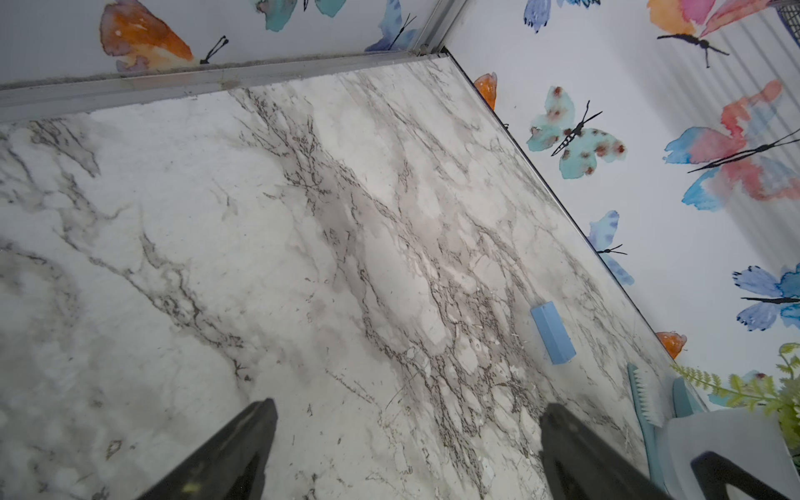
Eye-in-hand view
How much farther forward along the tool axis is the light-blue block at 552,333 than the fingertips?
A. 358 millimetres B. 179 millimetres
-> B. 179 millimetres
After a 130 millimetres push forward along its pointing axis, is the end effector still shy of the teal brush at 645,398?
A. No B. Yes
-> B. Yes
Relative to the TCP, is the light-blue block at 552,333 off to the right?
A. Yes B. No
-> A. Yes
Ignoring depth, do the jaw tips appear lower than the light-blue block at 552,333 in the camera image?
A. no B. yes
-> B. yes
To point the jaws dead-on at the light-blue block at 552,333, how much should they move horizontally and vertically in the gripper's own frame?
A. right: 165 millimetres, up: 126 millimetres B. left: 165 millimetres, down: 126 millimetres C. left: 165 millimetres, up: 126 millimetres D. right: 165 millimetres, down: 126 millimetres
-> D. right: 165 millimetres, down: 126 millimetres
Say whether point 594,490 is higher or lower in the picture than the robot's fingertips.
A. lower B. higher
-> A. lower
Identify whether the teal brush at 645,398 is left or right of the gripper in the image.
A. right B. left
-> A. right
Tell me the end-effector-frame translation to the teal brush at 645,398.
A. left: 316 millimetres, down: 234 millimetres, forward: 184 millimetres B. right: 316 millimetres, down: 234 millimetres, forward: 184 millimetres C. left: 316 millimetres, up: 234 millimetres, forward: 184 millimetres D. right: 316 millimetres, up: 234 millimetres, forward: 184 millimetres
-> B. right: 316 millimetres, down: 234 millimetres, forward: 184 millimetres
